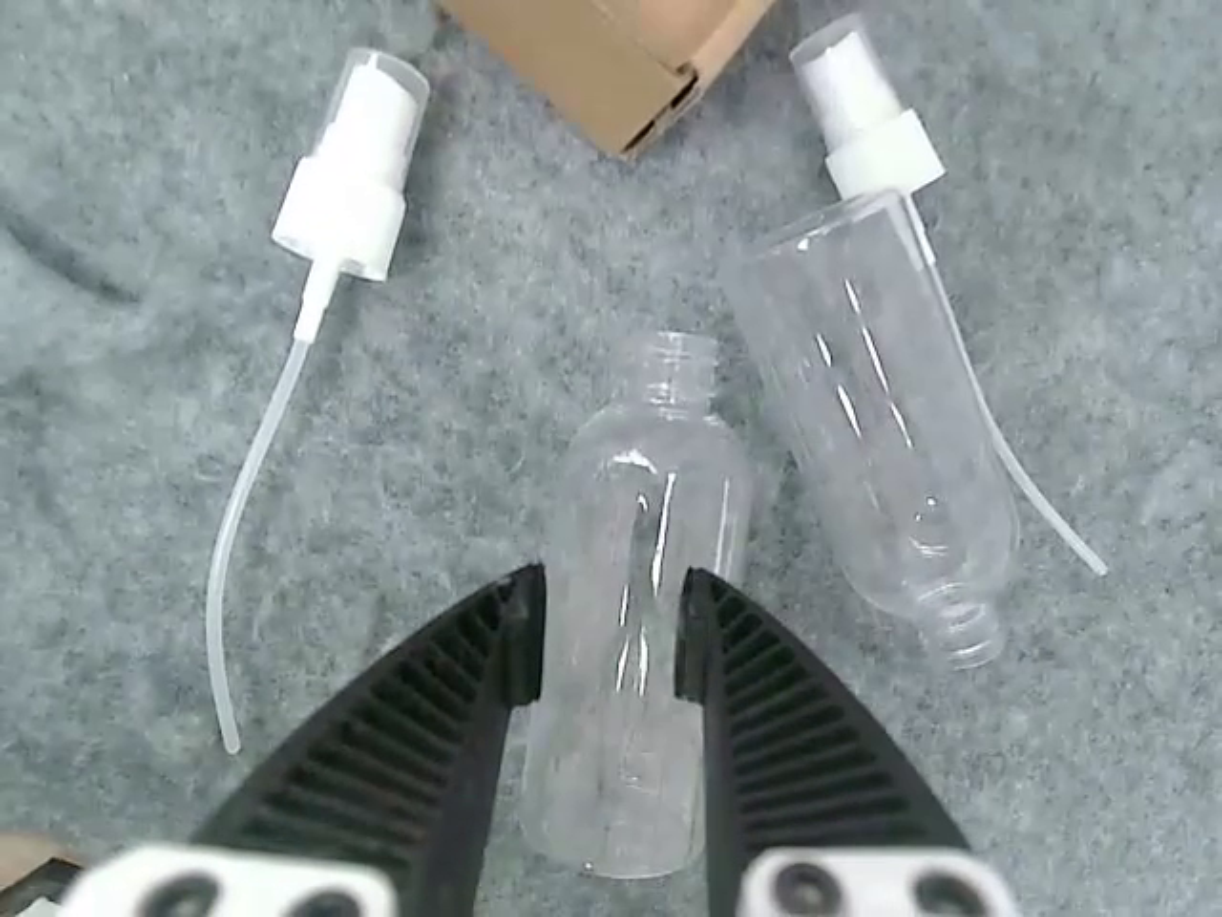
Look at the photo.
Width of the capped bottle at column 869, row 402 please. Measure in mm. Number only.
Answer:
52
please estimate depth for the capped bottle at column 869, row 402
Measure in mm. Number only.
Answer:
217
Length of the capped bottle at column 869, row 402, in mm? Number only.
Answer:
125
